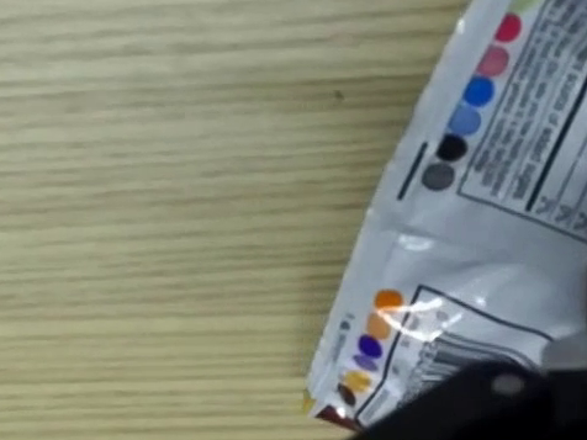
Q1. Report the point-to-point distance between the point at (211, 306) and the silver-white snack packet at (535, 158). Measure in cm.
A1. Measured in 3D, the distance from the point at (211, 306) to the silver-white snack packet at (535, 158) is 8.8 cm.

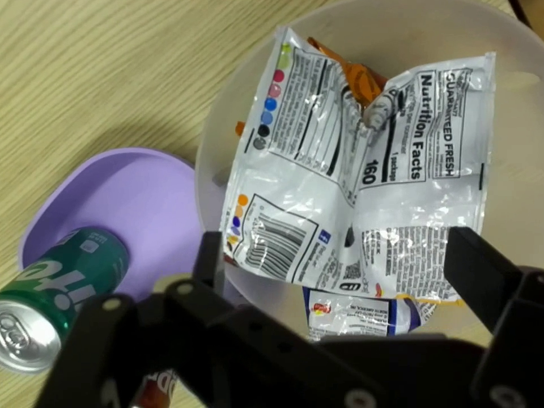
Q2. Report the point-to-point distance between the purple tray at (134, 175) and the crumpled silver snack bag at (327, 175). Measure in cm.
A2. Measured in 3D, the distance from the purple tray at (134, 175) to the crumpled silver snack bag at (327, 175) is 18.1 cm.

